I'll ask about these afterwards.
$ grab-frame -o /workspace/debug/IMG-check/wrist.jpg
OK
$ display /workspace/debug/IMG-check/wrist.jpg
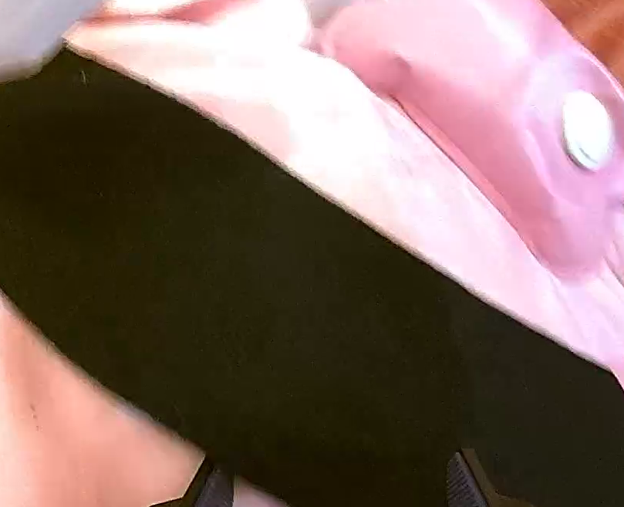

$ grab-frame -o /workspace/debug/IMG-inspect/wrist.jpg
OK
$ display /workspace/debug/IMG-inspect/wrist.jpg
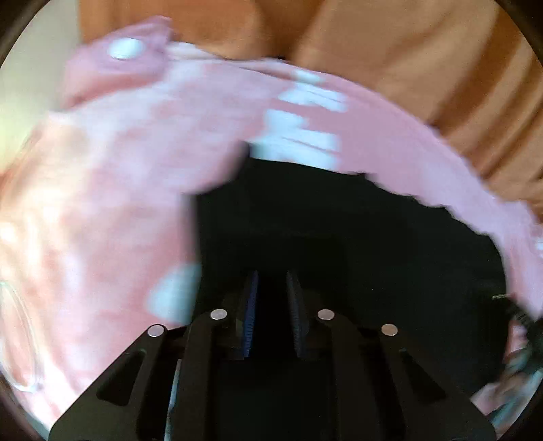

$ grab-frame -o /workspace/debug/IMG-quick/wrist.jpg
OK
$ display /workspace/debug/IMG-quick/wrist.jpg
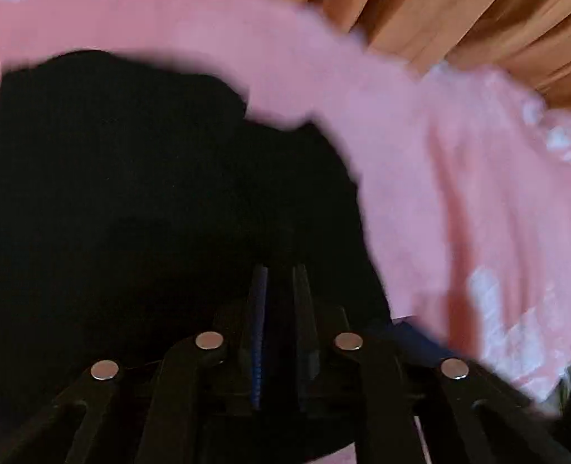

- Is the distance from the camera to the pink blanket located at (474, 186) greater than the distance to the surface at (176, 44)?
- yes
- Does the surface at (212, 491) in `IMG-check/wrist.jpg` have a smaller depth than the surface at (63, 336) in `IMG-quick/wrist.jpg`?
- yes
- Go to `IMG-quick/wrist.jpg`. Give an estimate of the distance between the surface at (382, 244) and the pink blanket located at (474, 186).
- about 0.239 meters
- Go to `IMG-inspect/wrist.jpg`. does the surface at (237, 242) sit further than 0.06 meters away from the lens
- yes
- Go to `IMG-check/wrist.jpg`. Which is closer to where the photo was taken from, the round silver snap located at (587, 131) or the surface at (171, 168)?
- the surface at (171, 168)
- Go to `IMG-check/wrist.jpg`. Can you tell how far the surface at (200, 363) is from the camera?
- about 0.122 meters
